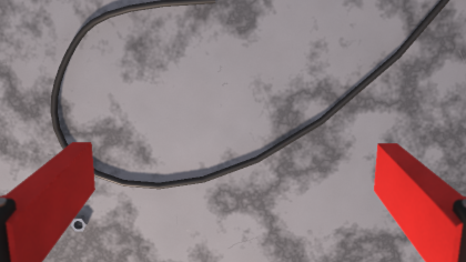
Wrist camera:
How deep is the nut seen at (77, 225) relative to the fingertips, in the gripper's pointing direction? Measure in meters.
Looks like 0.132 m.

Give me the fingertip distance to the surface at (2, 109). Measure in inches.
That's about 8.3 in.

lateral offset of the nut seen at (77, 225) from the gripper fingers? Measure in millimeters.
113 mm left, approximately.

